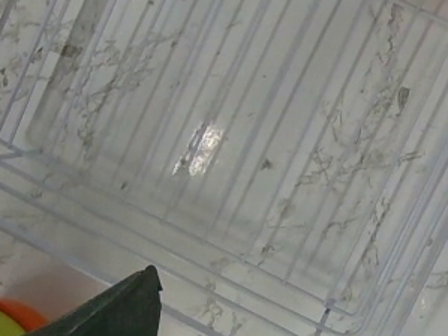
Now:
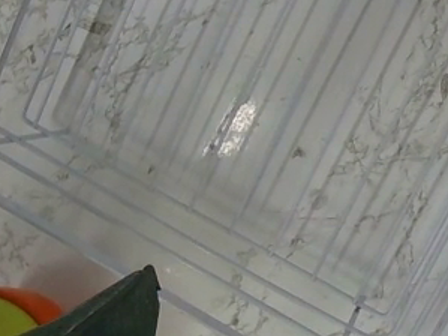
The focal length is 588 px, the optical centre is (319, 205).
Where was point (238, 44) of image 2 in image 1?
[206, 64]
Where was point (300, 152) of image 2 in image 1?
[268, 164]
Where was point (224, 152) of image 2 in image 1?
[194, 166]
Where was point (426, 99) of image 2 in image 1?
[384, 111]
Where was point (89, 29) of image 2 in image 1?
[60, 52]
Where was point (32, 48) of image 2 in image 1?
[4, 72]
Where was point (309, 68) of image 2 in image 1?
[274, 85]
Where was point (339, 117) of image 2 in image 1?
[304, 130]
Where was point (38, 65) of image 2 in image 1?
[10, 87]
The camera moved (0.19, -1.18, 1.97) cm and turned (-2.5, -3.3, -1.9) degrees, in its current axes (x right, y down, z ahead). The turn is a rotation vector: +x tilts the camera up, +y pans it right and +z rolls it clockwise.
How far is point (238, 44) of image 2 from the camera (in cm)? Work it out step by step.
Match in image 1: (206, 64)
Lens distortion: small
With the camera's turn undone = (206, 64) rotated by (2.5, 3.3, 1.9) degrees = (245, 35)
Shift in y = 35 - 44 = -9 px, too small to triangulate
Depth by eye ≈ 38.0 cm
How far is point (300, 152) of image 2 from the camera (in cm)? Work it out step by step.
Match in image 1: (268, 164)
Lens distortion: small
With the camera's turn undone = (268, 164) rotated by (2.5, 3.3, 1.9) degrees = (304, 137)
Shift in y = 137 - 152 = -15 px
Pixels from centre = 137 - 205 = -68 px
Depth = (focal length * move down - pixels from centre * move ahead) / shift = (588 * (-1.18) - (-68) * 1.97) / (-15) = (-693.84 - (-133.96)) / (-15) = -559.88 / (-15) = 37.3 cm
